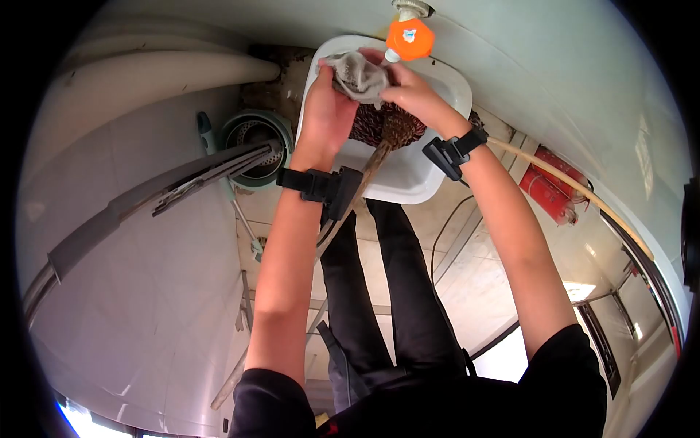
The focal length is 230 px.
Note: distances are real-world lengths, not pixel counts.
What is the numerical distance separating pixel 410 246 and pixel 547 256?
0.36 meters

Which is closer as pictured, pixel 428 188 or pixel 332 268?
pixel 428 188

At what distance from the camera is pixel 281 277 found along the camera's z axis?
24.0 cm

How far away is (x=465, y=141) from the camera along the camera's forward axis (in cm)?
23.5

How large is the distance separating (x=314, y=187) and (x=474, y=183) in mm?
200

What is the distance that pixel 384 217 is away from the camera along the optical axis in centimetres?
74.5

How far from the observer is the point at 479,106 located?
0.70 m

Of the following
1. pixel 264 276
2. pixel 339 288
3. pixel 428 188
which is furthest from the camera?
pixel 339 288

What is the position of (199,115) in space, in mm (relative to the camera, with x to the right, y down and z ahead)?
(-398, -301, 401)

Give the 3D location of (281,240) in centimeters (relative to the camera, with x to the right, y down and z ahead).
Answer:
(-8.6, 0.5, 24.3)

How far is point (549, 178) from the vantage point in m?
0.70

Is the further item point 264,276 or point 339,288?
point 339,288

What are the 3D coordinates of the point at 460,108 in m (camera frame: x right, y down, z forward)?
(0.223, -0.275, 0.394)

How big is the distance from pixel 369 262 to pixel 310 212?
94.1 cm

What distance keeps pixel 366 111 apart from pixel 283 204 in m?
0.36

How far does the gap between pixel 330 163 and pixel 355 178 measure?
0.147 feet

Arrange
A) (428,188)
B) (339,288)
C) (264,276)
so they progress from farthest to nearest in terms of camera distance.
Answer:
(339,288) → (428,188) → (264,276)

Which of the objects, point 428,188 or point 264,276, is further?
point 428,188

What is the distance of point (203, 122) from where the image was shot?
1.362 feet

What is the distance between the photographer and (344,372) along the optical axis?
16.76 inches

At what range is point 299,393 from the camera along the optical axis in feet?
0.58

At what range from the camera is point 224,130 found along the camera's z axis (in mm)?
515

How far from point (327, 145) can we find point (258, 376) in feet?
0.84
